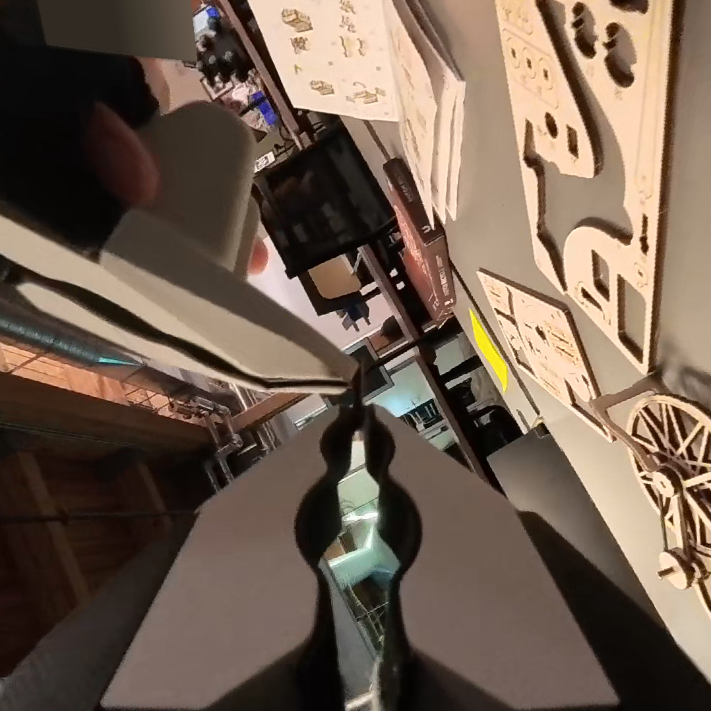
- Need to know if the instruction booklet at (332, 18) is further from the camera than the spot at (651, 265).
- Yes
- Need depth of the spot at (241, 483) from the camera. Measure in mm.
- Around 101 mm.
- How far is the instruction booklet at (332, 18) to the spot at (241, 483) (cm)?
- Somewhere around 34.8 cm.
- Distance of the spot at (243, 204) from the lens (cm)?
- Roughly 14.7 cm.
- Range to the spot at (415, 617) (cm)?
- Estimated at 7.0 cm.
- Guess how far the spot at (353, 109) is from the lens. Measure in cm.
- I'd say 45.8 cm.
